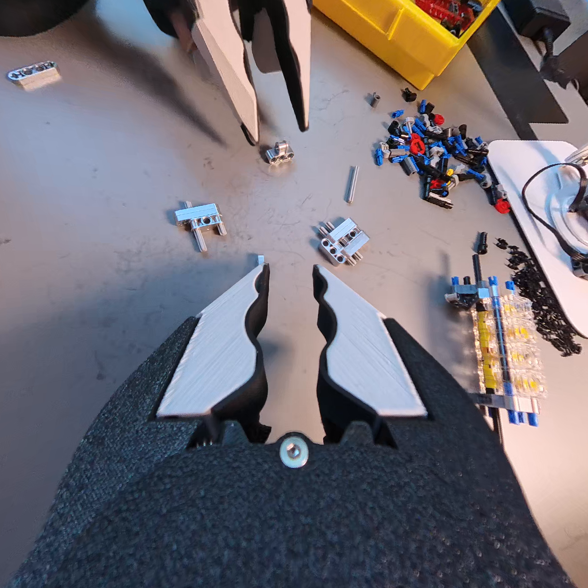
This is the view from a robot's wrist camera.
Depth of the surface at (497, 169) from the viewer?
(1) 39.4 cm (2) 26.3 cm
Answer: (2) 26.3 cm
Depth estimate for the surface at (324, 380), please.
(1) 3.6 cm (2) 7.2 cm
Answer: (2) 7.2 cm
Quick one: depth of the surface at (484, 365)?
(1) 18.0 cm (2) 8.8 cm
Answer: (1) 18.0 cm
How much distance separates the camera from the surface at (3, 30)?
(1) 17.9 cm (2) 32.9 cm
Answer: (1) 17.9 cm
